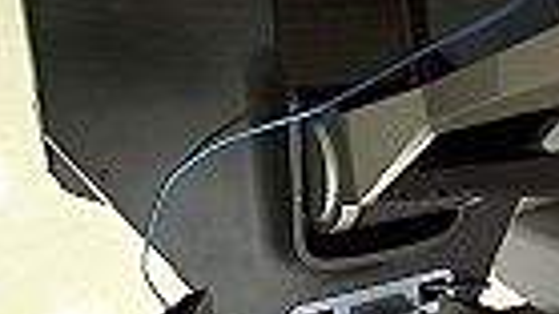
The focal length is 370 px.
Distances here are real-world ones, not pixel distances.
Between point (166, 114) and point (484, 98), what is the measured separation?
26.1 centimetres

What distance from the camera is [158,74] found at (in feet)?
1.115

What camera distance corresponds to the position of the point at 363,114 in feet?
1.016

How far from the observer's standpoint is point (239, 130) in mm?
365

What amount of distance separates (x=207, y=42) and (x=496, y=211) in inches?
16.61

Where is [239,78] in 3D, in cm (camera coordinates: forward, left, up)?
(36.1, 4.0, 7.8)

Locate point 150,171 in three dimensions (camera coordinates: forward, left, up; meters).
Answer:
(0.344, 0.123, -0.013)

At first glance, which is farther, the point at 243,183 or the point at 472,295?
the point at 472,295

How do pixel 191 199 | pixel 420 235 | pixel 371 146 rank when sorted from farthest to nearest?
pixel 420 235 > pixel 191 199 > pixel 371 146

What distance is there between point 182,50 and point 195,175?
0.396 feet

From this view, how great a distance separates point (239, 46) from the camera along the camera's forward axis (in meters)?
0.358

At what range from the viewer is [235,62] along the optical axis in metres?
0.358

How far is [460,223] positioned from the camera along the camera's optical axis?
1.431 feet

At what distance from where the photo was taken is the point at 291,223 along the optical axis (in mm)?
366

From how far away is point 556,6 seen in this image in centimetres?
49.9

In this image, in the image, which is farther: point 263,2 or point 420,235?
point 420,235

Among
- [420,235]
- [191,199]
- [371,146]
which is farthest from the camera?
[420,235]

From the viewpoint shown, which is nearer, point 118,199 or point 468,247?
point 118,199

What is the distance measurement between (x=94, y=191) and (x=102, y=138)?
0.050 meters

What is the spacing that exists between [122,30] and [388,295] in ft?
1.341

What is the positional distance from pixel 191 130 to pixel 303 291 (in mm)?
211

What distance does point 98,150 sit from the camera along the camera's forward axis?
33.0cm

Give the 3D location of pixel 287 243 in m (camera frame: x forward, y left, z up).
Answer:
(0.385, -0.008, -0.091)
